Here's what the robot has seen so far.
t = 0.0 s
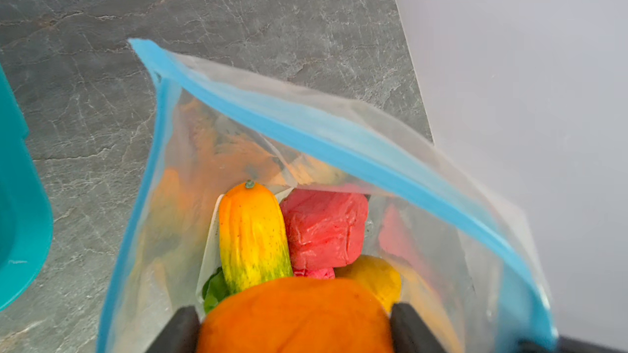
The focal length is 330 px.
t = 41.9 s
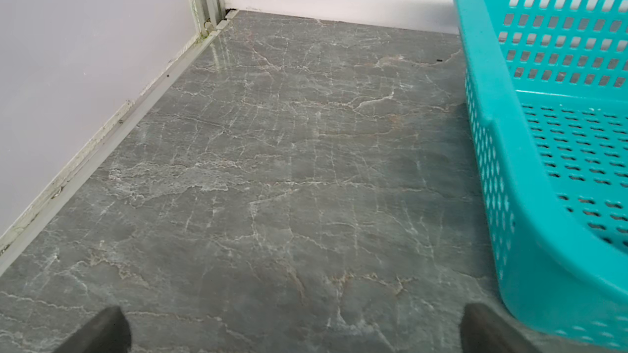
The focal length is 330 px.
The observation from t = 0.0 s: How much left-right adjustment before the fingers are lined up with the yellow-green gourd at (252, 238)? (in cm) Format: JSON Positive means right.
{"right_cm": -2.0}
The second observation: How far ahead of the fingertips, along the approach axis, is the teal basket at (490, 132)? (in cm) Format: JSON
{"answer_cm": 5.5}
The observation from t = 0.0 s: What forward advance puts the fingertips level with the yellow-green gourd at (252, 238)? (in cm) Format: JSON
{"answer_cm": 10.4}
